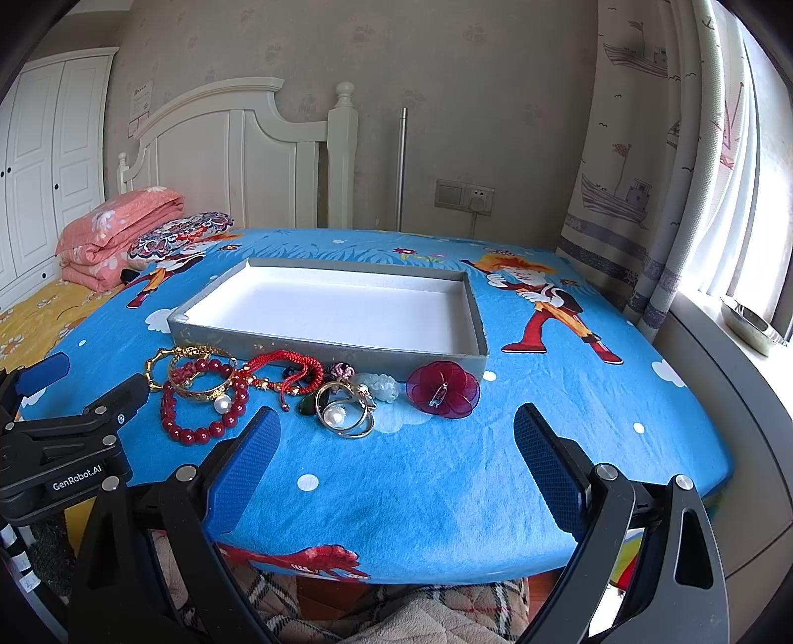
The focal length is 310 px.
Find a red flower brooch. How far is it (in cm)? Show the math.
Location: (441, 388)
Endpoints: (408, 379), (479, 397)
Size in the image = √((479 - 408)² + (397 - 379)²) = 73 px
Real size ≈ 4.9 cm
Depth = focal length · real size / size in the image = 310 · 4.9 / 73 = 20.8 cm
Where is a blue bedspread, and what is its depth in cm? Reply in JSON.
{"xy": [430, 499], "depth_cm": 15.2}
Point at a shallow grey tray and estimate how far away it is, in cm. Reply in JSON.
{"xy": [381, 318], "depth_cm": 30.9}
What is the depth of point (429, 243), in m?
0.563
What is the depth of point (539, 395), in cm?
22.7
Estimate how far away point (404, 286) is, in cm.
36.6
